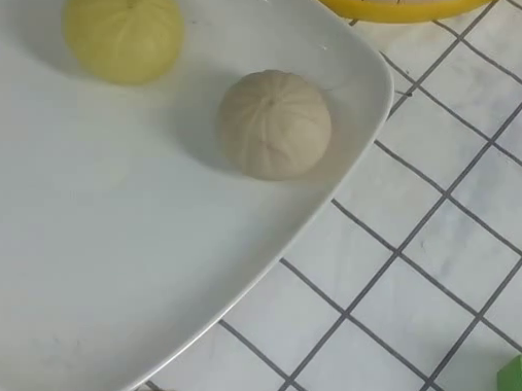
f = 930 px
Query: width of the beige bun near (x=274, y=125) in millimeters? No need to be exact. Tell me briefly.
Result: Maybe 51 millimeters.
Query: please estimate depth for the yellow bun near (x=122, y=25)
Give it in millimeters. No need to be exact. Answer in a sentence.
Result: Its depth is about 415 millimeters.
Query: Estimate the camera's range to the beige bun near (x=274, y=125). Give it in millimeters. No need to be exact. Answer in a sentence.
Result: I'd say 406 millimeters.
